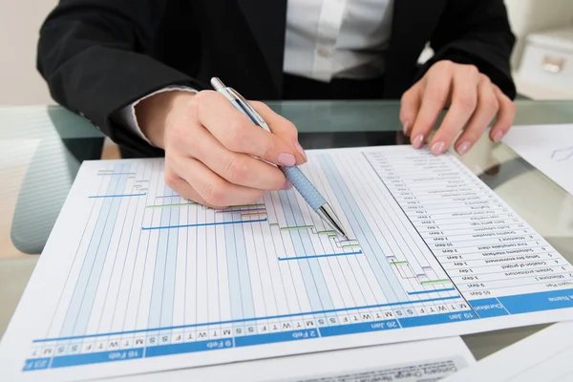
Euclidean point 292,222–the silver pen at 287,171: 35 millimeters
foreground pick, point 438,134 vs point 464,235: point 464,235
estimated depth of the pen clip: 401 millimeters
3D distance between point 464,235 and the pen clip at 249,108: 160 millimeters
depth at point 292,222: 407 millimeters
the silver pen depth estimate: 398 millimeters
